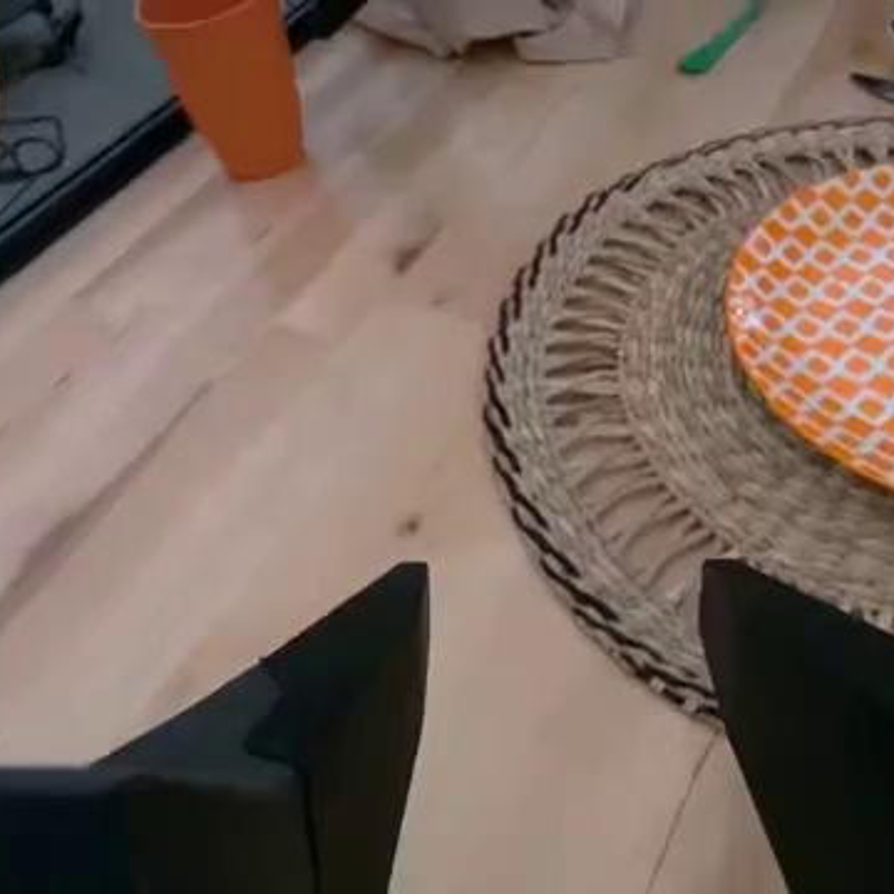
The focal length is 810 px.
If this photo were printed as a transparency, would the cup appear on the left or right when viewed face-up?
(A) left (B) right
A
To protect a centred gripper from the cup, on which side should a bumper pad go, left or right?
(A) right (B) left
B
